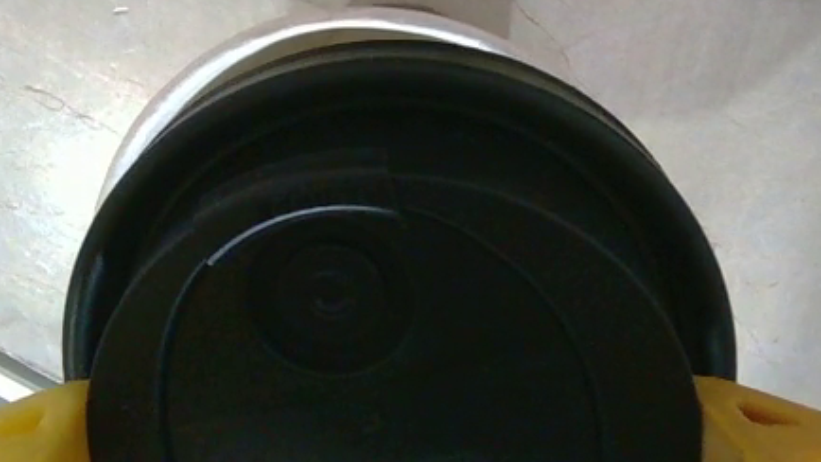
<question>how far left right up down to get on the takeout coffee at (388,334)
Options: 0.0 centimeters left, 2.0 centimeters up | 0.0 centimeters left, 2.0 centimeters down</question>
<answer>0.0 centimeters left, 2.0 centimeters up</answer>
